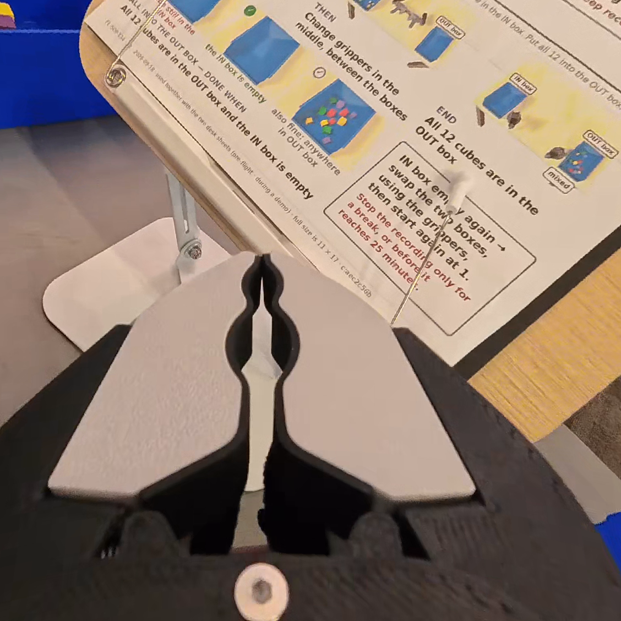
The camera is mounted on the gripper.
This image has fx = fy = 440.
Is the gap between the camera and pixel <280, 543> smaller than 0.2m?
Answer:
No
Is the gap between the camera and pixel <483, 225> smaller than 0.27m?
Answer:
Yes
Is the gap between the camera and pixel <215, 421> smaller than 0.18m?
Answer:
Yes
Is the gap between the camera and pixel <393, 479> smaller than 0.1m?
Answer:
Yes
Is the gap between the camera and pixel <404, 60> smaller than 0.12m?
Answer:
No
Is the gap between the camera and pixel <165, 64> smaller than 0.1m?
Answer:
No
